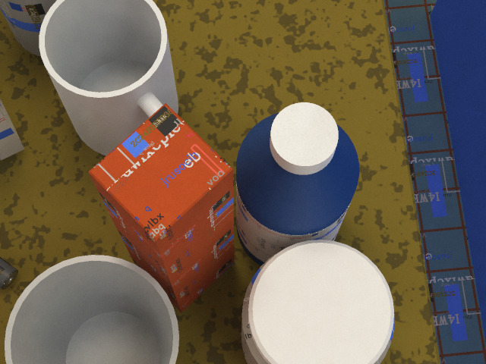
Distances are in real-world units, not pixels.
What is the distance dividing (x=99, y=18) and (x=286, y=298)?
0.655 feet

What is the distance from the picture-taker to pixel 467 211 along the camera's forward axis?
1.344m

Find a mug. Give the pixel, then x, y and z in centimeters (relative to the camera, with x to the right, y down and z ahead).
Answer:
(108, 63), at (-8.5, -7.5, 60.1)

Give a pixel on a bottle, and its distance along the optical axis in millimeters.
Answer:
(293, 180), 437 millimeters

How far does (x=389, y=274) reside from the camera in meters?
0.567

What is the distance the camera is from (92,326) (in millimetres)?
553

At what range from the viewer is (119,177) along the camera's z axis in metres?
0.387

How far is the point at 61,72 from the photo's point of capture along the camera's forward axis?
54.8cm

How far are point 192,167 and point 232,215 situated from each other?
0.077 metres

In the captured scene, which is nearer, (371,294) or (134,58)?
(371,294)

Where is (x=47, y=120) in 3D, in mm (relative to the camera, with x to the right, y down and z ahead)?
(-122, -38, 594)

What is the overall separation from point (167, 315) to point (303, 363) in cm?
7.5

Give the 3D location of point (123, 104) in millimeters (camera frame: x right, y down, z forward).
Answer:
(-63, -41, 504)

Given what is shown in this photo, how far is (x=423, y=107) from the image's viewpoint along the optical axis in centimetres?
141.0

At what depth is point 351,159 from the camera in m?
0.459

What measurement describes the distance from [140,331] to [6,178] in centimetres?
12.7

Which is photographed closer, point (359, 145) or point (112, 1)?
point (112, 1)

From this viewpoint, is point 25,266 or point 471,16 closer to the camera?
point 25,266

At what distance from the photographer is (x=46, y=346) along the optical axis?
1.697 ft
